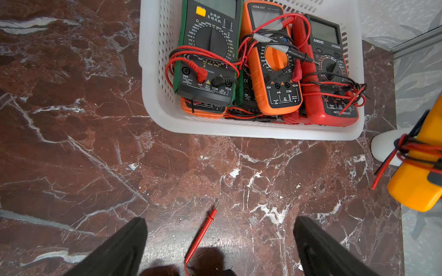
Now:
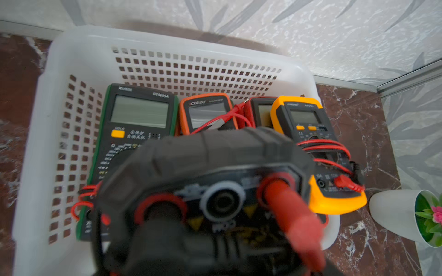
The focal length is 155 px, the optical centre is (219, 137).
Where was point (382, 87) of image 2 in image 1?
[395, 49]
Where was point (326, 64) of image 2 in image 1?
hidden
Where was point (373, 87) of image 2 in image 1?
[387, 48]
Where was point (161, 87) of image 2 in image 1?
out of view
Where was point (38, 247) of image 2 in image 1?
[155, 77]
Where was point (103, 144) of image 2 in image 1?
[189, 17]
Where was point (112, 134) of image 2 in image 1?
[197, 11]
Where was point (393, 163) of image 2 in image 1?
[394, 116]
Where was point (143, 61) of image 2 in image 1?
out of view
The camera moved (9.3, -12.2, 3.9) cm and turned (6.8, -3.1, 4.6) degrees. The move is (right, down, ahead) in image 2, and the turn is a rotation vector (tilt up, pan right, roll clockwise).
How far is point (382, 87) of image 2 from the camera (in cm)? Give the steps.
Match in image 1: (395, 49)
Lens distortion: small, but non-square pixels can throw off triangulation
Estimated depth ≈ 49.6 cm
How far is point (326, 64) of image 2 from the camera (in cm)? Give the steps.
Match in image 1: hidden, so can't triangulate
Estimated depth ≈ 40.5 cm
